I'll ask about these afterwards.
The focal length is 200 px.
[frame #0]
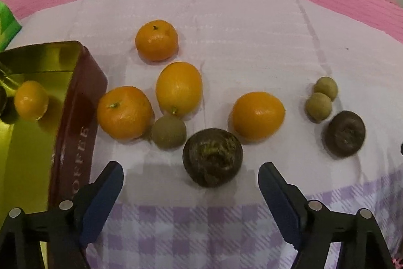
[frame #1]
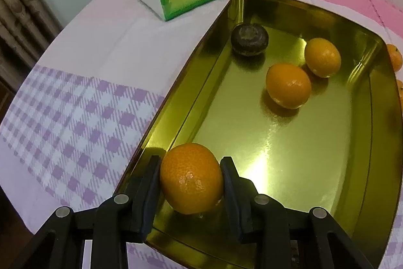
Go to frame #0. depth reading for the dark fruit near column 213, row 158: 12.3 cm.
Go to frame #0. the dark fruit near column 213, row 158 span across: 4.1 cm.
